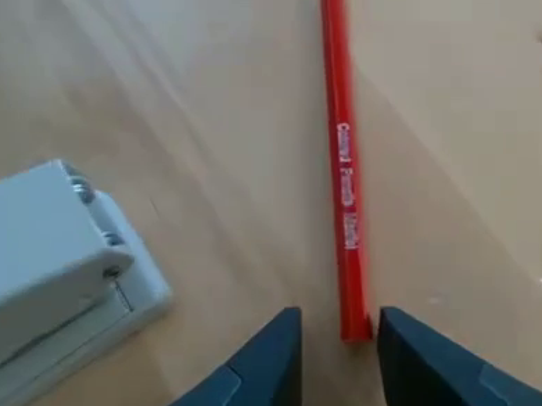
Query: how far ahead of the gripper tips is the pencil at 340,179 along its axis
Measure in meters. Leave out the unit.
Result: 0.022
Query: Please give the horizontal and the vertical move that line up the jaws with the pencil at 340,179. Measure in meters. Leave out the unit. Positive means right and down.
Result: -0.001, -0.031
